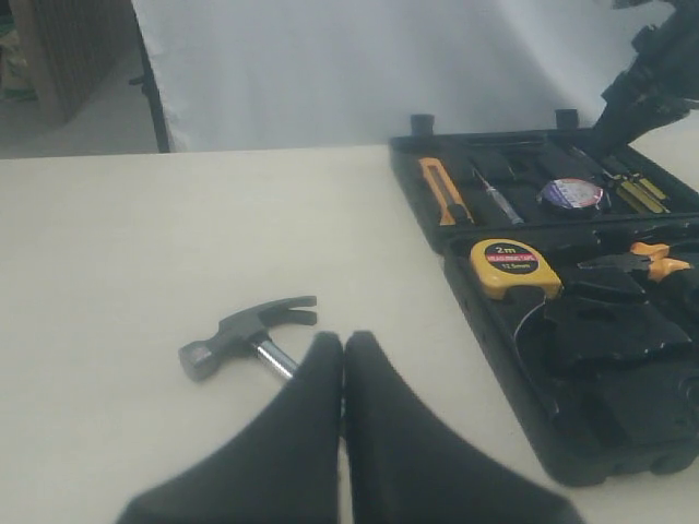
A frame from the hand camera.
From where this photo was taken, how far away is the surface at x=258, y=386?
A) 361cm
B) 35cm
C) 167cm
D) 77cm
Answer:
B) 35cm
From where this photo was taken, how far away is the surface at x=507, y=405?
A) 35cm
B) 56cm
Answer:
A) 35cm
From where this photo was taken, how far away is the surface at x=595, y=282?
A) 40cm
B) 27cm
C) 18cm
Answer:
A) 40cm
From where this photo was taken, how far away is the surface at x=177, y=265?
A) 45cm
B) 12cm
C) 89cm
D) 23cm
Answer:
A) 45cm
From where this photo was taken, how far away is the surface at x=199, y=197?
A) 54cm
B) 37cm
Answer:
A) 54cm
